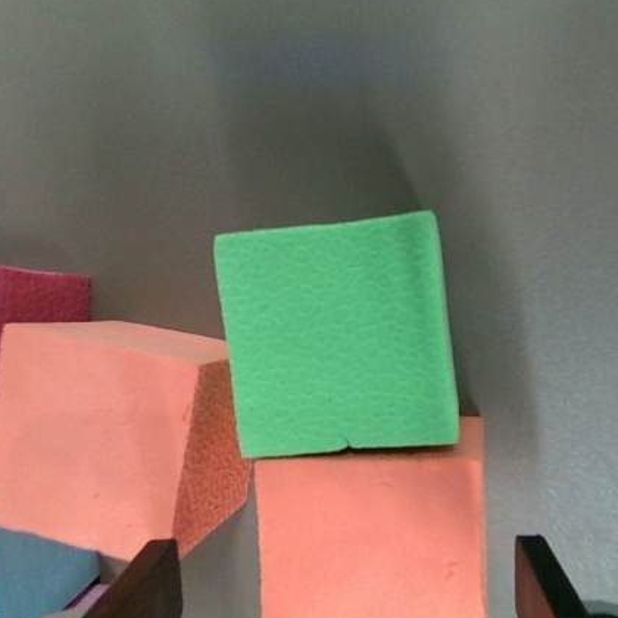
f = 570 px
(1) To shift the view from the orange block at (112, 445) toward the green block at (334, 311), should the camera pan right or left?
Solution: right
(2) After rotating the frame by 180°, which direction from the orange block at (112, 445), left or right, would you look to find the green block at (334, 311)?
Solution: left
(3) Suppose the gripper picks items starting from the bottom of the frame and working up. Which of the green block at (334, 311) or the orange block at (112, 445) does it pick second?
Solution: the green block
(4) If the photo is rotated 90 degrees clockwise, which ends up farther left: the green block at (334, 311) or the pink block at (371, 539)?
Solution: the pink block
